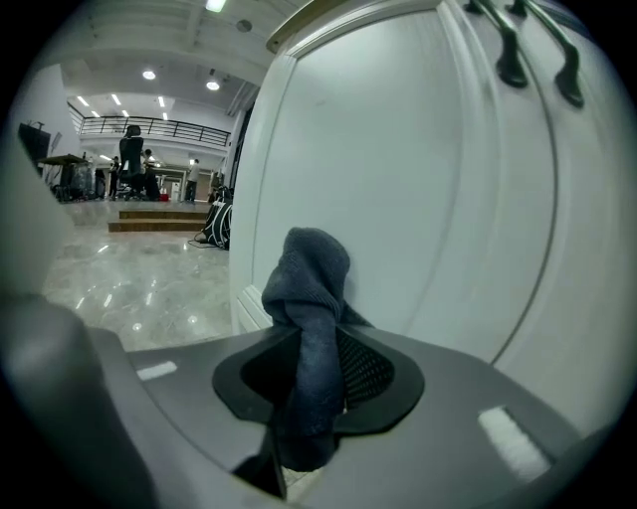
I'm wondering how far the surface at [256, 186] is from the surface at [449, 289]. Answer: They're about 20.3 centimeters apart.
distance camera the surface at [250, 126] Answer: About 18.3 centimeters from the camera.
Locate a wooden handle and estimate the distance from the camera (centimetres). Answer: I can't find the wooden handle in this picture.
